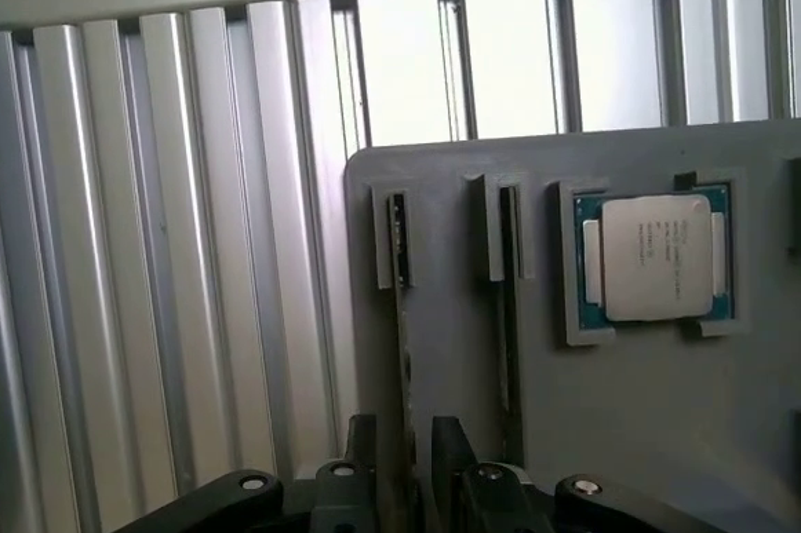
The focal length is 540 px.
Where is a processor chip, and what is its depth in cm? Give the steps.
Position in the image: (658, 276)
Edge pixels: (654, 196), (661, 318)
Apparent span = √((661 − 654)² + (318 − 196)²) = 122 px
Real span ≈ 4.2 cm
Distance from the camera = focal length × real span ÷ apparent span = 540 × 4.2 ÷ 122 = 18.6 cm
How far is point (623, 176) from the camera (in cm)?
19.6
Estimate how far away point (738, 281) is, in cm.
18.5
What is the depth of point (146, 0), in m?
0.203
